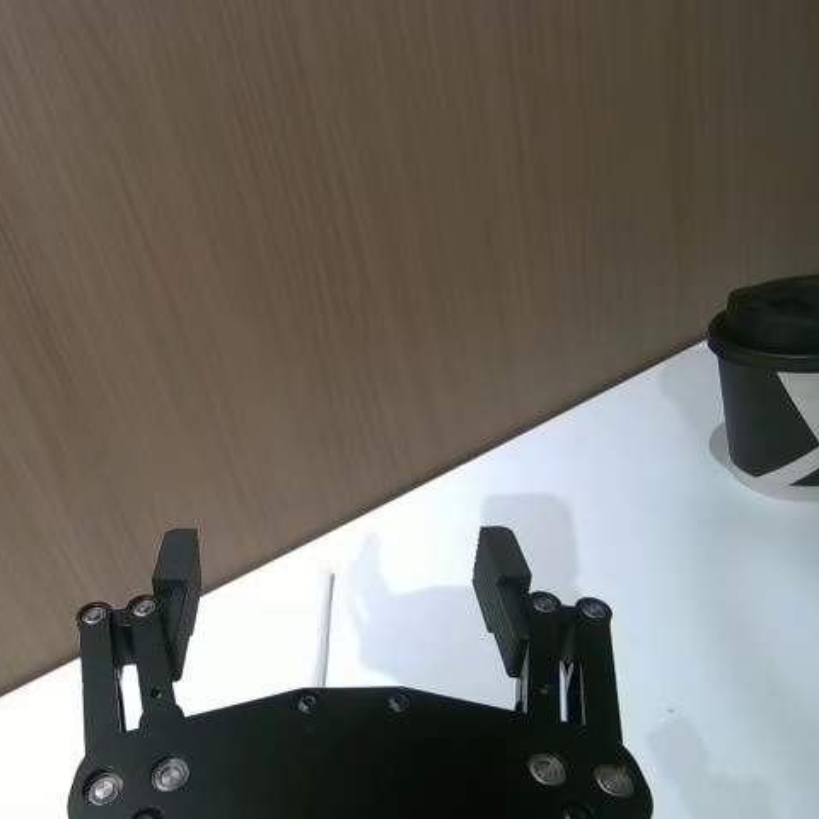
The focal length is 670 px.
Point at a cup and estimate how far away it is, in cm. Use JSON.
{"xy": [787, 333], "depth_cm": 33.1}
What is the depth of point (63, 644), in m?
0.400
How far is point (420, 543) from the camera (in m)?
0.422
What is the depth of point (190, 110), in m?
0.345
